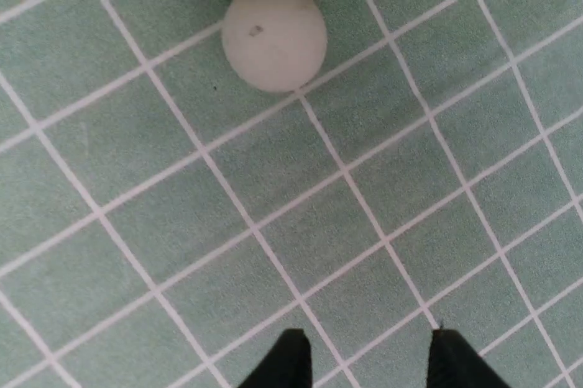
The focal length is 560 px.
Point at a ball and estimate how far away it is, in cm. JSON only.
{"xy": [273, 28], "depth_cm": 20.0}
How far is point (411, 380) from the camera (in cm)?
27.2
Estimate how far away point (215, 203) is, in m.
0.24
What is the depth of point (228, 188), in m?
0.24
